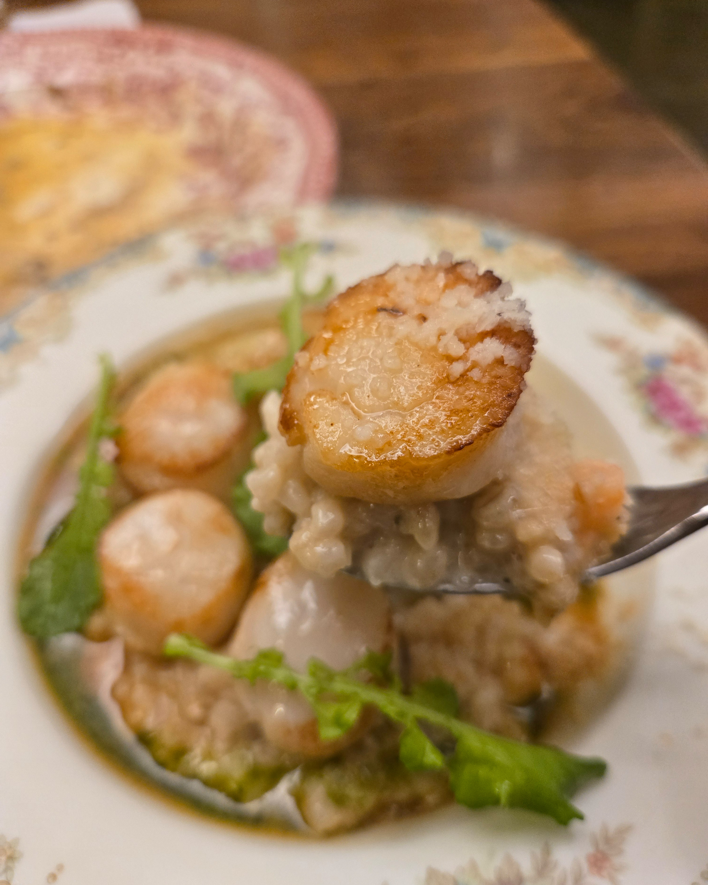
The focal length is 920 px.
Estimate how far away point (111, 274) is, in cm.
22.2
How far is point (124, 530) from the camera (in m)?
0.179
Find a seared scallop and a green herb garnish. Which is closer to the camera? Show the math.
Seared scallop: at (411, 385), depth ~ 13.7 cm
Green herb garnish: at (433, 708), depth ~ 16.1 cm
Compare the depths: 13.7 < 16.1
Answer: seared scallop
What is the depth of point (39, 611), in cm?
17.0
